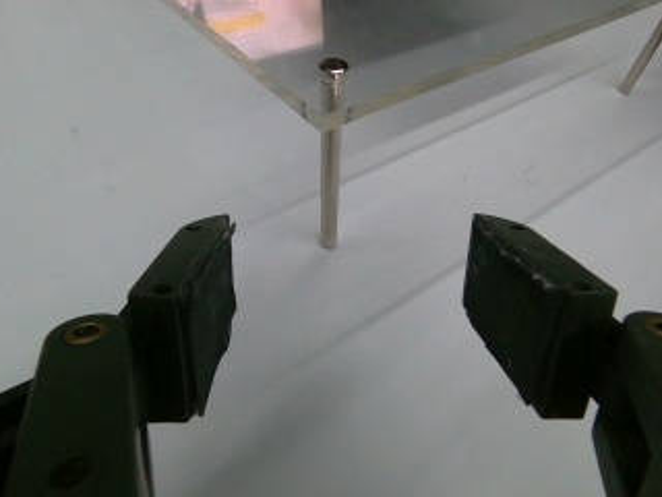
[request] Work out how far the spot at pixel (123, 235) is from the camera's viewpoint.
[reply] 15.8 centimetres
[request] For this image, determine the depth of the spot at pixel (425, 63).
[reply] 22.1 centimetres
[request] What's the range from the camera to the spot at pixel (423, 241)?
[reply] 17.7 centimetres
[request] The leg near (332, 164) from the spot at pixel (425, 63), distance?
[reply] 11.3 centimetres
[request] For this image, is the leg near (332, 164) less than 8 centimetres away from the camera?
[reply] no
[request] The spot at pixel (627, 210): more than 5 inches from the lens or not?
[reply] yes
